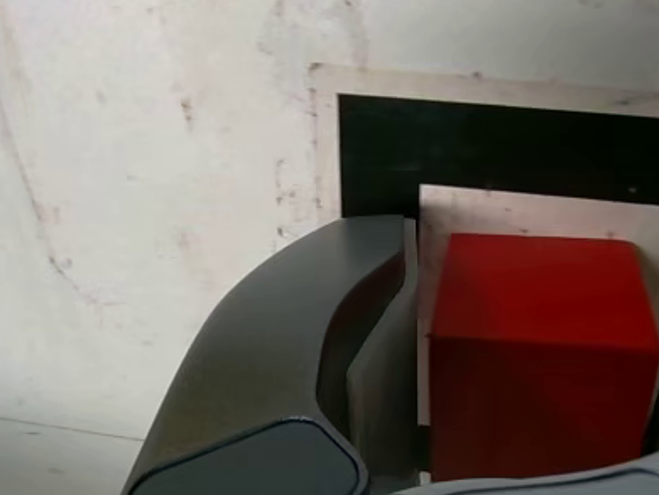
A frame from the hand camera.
depth from camera for the small red cube at (541, 348)
No need to be exact.

109 mm

depth from camera for the surface at (112, 436)
No need to be exact.

209 mm

depth from camera for the surface at (622, 416)
No need to be exact.

109 mm

depth from camera for the surface at (124, 345)
No need to be exact.

189 mm

depth from camera for the surface at (53, 75)
No need to be exact.

154 mm

depth from camera for the surface at (648, 279)
No need to be exact.

141 mm

What's the distance from my viewpoint to the surface at (164, 163)? No need to be exact.

157 mm

